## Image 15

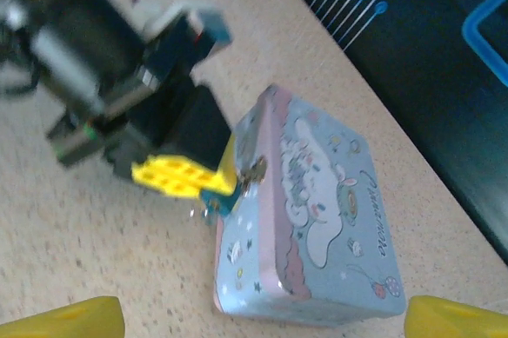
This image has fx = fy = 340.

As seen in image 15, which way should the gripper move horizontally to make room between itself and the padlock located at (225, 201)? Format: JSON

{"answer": "right"}

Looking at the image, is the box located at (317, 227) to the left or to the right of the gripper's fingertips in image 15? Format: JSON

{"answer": "right"}

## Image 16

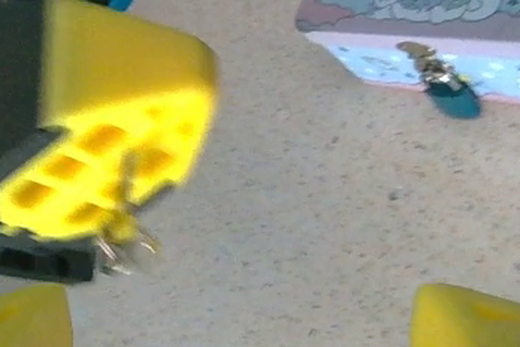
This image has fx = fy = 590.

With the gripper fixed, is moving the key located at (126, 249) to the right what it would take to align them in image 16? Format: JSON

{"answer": true}

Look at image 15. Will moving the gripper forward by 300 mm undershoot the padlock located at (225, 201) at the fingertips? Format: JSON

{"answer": false}

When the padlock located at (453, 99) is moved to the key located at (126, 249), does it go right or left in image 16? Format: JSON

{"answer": "left"}

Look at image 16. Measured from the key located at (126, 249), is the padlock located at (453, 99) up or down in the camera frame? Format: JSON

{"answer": "up"}

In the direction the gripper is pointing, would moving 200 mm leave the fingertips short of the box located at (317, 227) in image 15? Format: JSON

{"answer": false}

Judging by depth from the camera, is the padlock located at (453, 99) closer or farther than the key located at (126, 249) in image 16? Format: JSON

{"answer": "farther"}

